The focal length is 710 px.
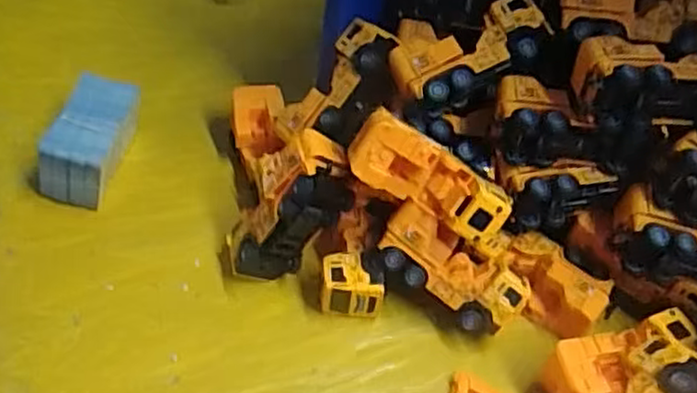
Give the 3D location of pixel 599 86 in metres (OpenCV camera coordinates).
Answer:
(0.140, -0.061, 0.395)

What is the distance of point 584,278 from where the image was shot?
450 mm

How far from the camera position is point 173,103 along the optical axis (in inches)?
22.10

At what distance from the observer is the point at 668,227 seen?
1.358 feet

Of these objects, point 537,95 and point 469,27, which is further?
point 469,27

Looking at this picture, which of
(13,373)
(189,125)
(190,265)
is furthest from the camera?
(189,125)

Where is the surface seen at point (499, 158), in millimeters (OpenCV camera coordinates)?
(95, -24, 444)

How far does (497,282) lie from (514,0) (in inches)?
6.85

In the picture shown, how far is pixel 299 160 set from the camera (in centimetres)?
41.5

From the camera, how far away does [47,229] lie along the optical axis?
1.547ft

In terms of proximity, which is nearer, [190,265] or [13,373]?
[13,373]

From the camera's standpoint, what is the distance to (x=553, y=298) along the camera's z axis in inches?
18.44

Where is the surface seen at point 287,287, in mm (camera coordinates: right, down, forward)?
(-40, 59, 464)

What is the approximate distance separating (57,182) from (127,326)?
112 mm

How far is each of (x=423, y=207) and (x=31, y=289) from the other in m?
0.246

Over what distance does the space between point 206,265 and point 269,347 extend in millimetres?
72

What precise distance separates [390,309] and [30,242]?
0.237 m

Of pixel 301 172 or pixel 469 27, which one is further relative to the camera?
pixel 469 27

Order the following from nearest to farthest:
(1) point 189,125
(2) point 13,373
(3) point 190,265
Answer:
(2) point 13,373, (3) point 190,265, (1) point 189,125

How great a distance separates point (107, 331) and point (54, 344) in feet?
0.097

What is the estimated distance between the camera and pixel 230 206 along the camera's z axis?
509mm

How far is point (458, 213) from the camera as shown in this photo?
16.31 inches

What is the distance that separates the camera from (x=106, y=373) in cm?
41.3
